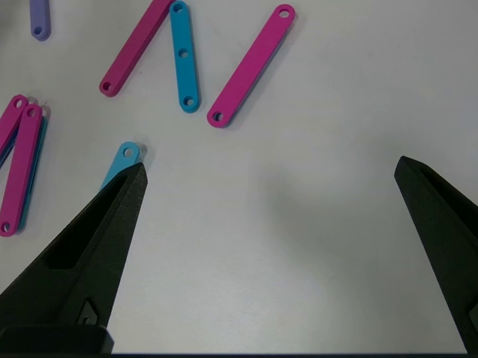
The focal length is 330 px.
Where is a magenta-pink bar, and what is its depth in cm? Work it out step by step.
Location: (15, 195)
Endpoints: (5, 236), (35, 104)
Size in the image = √((35 − 5)² + (236 − 104)²) = 135 px
Real size ≈ 12.8 cm
Distance = focal length × real size ÷ size in the image = 330 × 12.8 ÷ 135 = 31.3 cm
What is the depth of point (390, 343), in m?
0.23
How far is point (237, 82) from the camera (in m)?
0.28
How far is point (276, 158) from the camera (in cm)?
27.6
